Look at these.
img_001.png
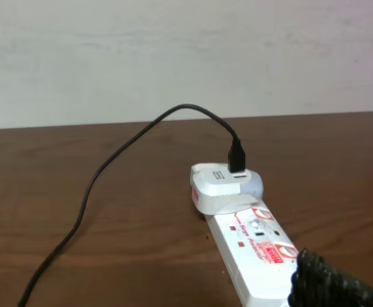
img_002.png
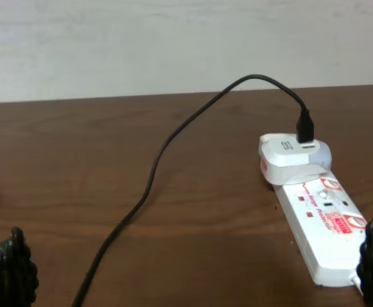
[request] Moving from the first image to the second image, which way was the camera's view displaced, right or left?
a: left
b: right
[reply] a
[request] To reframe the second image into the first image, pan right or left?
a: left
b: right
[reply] b
